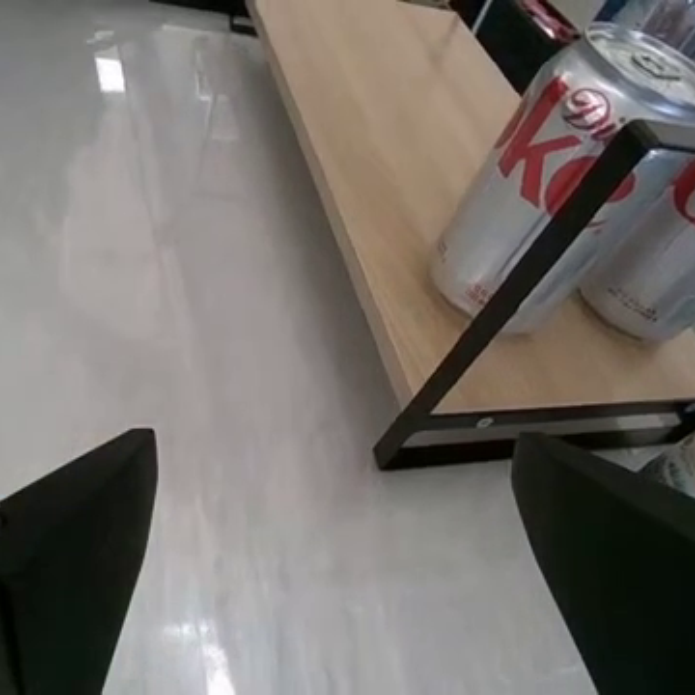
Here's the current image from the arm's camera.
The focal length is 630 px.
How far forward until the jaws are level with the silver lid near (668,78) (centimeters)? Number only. 15.1
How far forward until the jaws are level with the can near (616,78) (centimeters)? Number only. 14.4
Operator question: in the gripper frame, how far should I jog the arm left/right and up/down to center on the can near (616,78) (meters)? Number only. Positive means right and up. [0.110, 0.069]
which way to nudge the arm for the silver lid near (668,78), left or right right
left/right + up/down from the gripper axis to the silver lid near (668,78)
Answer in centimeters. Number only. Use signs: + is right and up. [13.2, 6.9]
